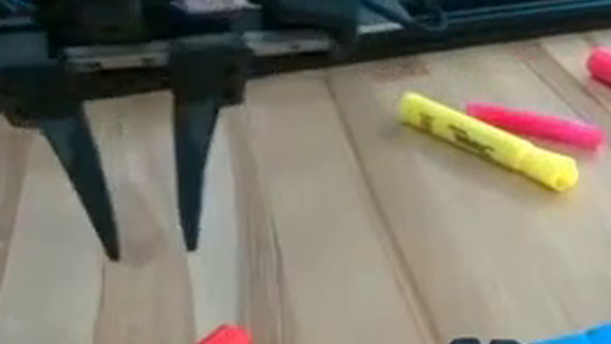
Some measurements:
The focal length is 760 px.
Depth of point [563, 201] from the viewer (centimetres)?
Around 38.5 cm.
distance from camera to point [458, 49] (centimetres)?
About 55.5 cm from the camera.
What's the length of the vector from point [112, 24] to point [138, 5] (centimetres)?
It comes to 1.2 cm.
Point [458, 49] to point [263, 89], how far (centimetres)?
roughly 14.6 cm
